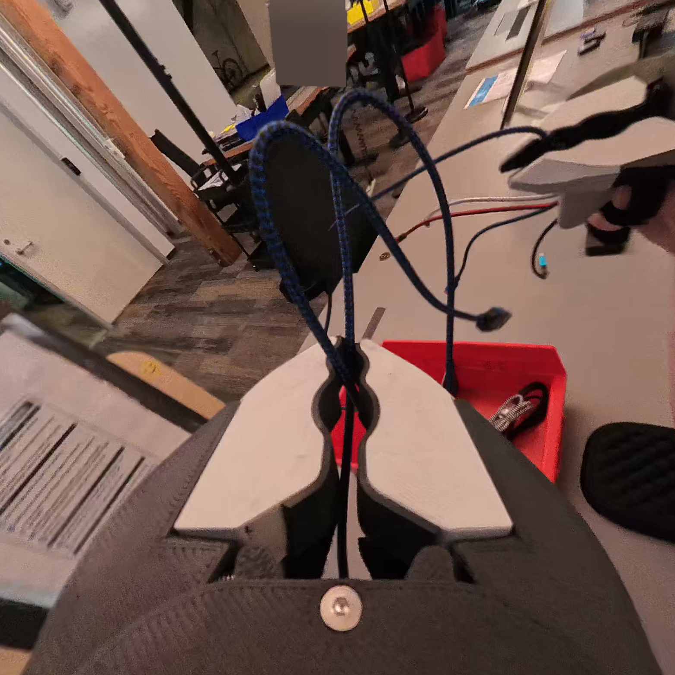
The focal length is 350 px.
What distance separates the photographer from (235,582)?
0.166 ft

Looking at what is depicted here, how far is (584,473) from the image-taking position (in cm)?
39.6

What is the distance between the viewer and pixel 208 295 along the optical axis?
3062mm

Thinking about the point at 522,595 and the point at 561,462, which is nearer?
the point at 522,595

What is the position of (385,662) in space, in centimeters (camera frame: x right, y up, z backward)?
(0.6, -4.2, -4.1)

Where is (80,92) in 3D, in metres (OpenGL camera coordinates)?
(-1.585, 1.498, -2.374)

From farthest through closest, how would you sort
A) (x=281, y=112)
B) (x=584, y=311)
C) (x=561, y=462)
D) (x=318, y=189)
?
(x=281, y=112) → (x=318, y=189) → (x=584, y=311) → (x=561, y=462)

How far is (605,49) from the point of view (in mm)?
1141

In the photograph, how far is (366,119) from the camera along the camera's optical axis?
406.0 centimetres

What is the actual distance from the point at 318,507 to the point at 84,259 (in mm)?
4318

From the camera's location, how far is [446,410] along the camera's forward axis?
8.9 cm

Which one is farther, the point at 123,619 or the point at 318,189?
the point at 318,189

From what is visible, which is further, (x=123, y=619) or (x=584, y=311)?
(x=584, y=311)

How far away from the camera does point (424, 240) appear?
92.3 centimetres

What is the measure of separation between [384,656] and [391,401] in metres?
0.06

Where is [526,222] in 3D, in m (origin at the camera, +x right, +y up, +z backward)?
(0.422, 0.251, -0.780)

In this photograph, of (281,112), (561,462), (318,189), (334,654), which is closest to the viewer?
(334,654)

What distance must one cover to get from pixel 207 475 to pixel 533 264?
0.74m

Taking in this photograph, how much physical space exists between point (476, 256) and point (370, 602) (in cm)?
80.6

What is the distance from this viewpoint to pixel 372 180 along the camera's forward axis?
2.90 metres

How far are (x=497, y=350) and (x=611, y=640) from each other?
465mm

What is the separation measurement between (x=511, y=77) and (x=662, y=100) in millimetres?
1437

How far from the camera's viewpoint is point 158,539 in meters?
0.06
